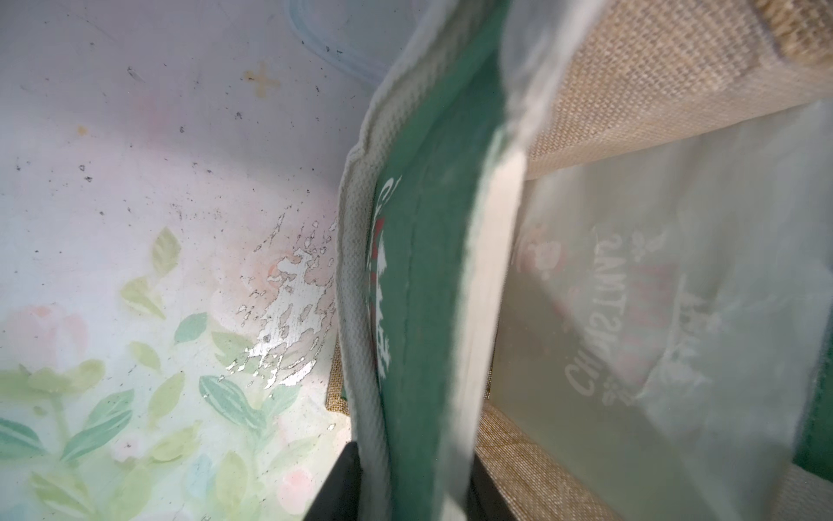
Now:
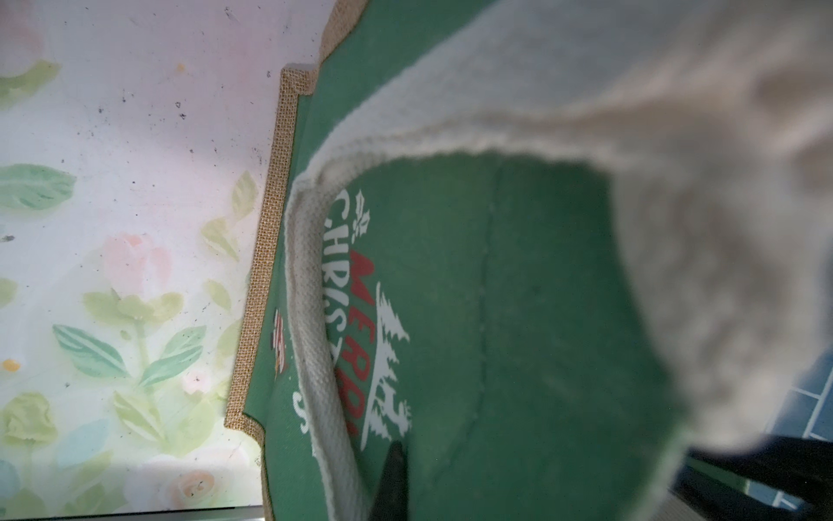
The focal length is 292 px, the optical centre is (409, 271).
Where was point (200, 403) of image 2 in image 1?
[134, 470]
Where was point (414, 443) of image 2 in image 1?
moved
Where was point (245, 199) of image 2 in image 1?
[167, 256]
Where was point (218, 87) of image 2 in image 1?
[126, 147]
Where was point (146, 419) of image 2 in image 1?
[73, 496]
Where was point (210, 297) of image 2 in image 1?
[136, 360]
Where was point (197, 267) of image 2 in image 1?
[119, 331]
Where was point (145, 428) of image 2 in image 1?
[73, 506]
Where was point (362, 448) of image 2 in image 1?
moved
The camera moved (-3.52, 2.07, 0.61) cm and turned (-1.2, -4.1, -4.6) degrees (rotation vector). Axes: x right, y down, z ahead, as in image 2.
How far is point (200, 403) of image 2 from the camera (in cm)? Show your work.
Match in image 1: (134, 470)
Lens distortion: small, but non-square pixels can throw off triangulation
Estimated depth ≈ 22.5 cm
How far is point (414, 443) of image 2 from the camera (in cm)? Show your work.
Match in image 1: it moved, so can't triangulate
Estimated depth ≈ 8.0 cm
